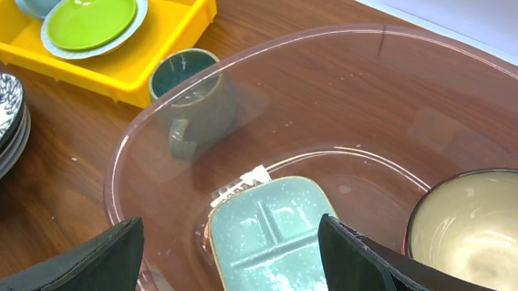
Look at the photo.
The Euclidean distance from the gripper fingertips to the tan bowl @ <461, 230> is 233 mm.
